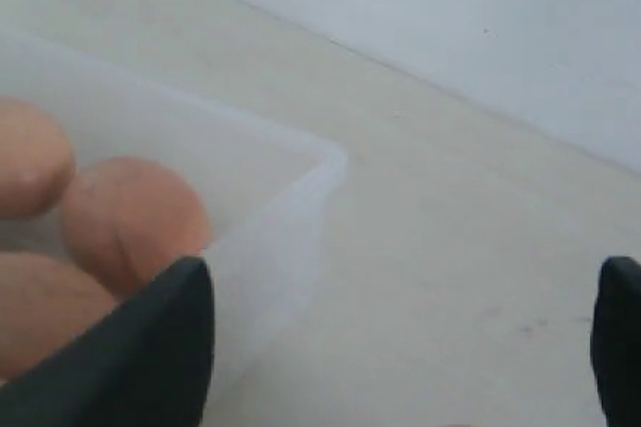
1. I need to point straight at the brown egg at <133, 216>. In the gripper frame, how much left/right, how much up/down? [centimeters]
left 8.7 centimeters, down 3.7 centimeters
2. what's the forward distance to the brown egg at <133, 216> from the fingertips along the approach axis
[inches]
approximately 4.0 inches
